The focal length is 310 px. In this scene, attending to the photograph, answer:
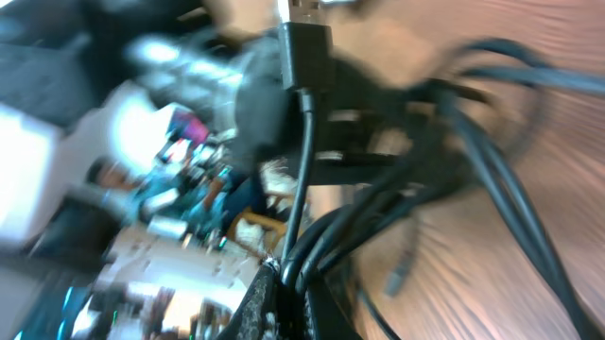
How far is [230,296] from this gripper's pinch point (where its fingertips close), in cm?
35.5

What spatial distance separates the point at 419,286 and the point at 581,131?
0.243 meters

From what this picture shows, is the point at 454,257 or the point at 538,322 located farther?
the point at 454,257

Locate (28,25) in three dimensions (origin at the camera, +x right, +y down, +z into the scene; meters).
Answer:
(-0.141, -0.074, 0.158)

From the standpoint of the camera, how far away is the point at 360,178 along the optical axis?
16.1 centimetres

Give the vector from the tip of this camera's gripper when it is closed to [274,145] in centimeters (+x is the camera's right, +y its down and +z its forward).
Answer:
(-1.1, -4.5, 4.2)

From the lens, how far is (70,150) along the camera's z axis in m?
0.244

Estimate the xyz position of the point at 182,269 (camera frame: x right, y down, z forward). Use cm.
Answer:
(-14.8, 12.9, 38.8)

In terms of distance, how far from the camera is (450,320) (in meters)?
0.340

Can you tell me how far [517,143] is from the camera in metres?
0.342

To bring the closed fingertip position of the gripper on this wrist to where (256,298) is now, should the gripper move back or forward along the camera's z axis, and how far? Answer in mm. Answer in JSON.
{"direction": "back", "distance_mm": 26}

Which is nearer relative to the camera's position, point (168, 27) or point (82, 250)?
point (168, 27)

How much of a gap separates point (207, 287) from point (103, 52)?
1.042 ft

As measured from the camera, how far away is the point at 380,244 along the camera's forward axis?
0.488 m

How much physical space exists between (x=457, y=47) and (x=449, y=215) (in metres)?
0.278

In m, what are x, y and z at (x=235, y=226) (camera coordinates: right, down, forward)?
(-0.422, 0.382, 2.026)

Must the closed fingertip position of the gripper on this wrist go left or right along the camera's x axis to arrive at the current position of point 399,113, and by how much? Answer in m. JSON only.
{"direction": "right", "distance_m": 0.047}

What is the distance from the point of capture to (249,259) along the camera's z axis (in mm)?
438

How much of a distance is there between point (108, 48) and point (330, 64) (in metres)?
0.136

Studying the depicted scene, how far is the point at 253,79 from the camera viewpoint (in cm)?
13.8

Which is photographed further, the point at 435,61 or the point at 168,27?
the point at 435,61

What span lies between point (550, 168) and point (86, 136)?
0.425 meters

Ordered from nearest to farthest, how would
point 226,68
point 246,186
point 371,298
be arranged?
point 226,68, point 371,298, point 246,186

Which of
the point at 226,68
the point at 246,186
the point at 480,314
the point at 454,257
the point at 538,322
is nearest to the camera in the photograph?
the point at 226,68

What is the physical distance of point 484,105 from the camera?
40.1cm

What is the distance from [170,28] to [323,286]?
0.539 feet

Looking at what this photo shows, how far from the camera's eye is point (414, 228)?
436 mm
